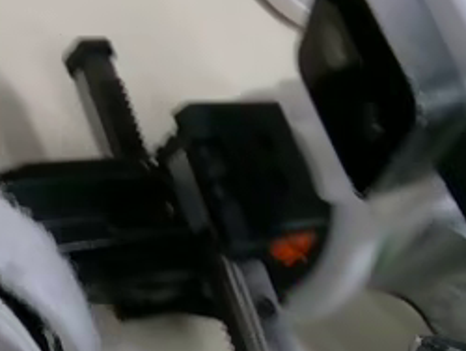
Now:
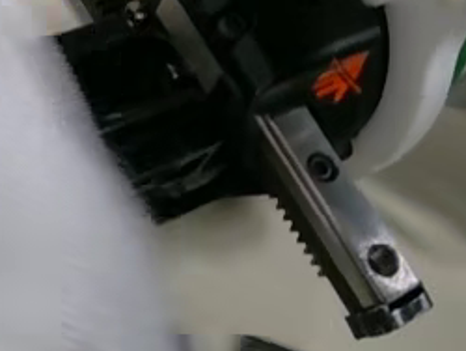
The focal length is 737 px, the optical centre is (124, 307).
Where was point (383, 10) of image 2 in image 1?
[331, 207]
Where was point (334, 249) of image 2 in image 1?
out of view
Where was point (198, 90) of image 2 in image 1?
[187, 229]
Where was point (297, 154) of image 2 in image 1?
[250, 293]
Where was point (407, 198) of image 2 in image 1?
out of view
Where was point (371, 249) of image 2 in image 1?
out of view
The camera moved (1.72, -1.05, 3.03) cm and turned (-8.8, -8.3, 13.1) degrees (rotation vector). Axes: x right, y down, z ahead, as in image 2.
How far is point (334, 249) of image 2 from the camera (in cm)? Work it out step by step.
In image 1: out of view, so can't triangulate
Depth ≈ 12.4 cm
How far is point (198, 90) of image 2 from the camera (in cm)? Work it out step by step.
In image 1: (187, 229)
Lens distortion: small
Without the rotation = (187, 229) rotated by (8.8, 8.3, -13.1) degrees = (266, 84)
Disparity in x = 266 - 198 = 68 px
Pixels from centre = 266 - 124 = 142 px
Depth = (focal length × move right - pixels from centre × move ahead) / disparity = (737 × 1.72 - 142 × 3.03) / 68 = (1267.64 - 430.26) / 68 = 837.38 / 68 = 12.3 cm
